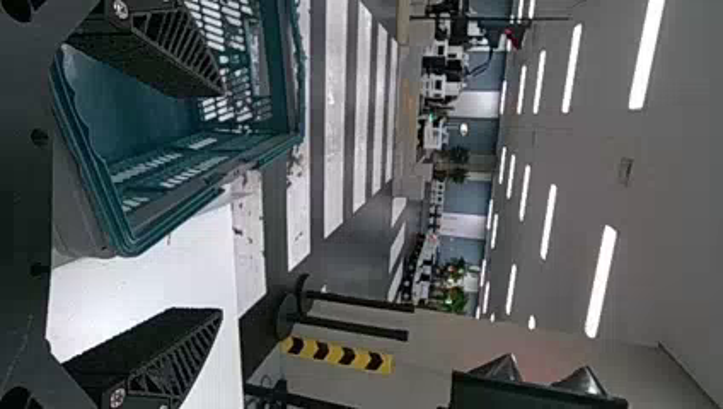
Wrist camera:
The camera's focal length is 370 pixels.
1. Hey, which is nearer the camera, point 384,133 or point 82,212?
Pretty sure it's point 82,212.
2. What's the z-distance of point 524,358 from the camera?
Estimated at 2.54 m.
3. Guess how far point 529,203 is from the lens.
It's 7.72 m away.
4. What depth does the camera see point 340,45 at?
Approximately 3.27 m.
